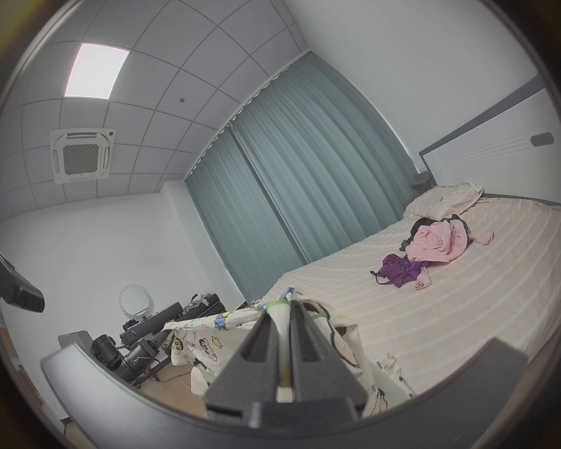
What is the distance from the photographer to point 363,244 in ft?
4.217

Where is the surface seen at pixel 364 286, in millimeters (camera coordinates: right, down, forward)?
(451, 328, 712)

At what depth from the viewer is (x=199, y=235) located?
8.749ft

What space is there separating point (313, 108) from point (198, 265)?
3.028 m

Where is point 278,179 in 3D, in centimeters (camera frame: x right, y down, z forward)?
(-1.8, -61.1, 200.3)

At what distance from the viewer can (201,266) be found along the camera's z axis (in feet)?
7.956

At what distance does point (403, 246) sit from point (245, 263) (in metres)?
2.287

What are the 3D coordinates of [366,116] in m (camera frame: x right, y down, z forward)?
(1.017, -1.274, 1.394)

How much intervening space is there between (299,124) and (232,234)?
6.537 ft

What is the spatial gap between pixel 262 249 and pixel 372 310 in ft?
6.239

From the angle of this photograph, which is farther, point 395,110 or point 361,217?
point 361,217

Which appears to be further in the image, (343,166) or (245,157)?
(245,157)

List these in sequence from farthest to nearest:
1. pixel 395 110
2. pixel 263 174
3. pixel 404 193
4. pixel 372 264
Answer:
pixel 263 174 > pixel 404 193 > pixel 395 110 > pixel 372 264

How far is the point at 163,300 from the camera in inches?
76.74

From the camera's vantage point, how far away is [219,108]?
1.847m

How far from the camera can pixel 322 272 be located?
1.243 meters

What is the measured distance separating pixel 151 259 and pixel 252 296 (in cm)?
193.8

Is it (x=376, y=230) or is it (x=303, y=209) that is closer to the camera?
(x=376, y=230)

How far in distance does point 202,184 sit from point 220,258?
1.486 meters

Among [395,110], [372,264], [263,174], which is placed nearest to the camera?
[372,264]

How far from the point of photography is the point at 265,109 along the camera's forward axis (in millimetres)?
1890

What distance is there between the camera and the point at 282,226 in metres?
2.100

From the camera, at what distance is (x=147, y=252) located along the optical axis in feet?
6.883
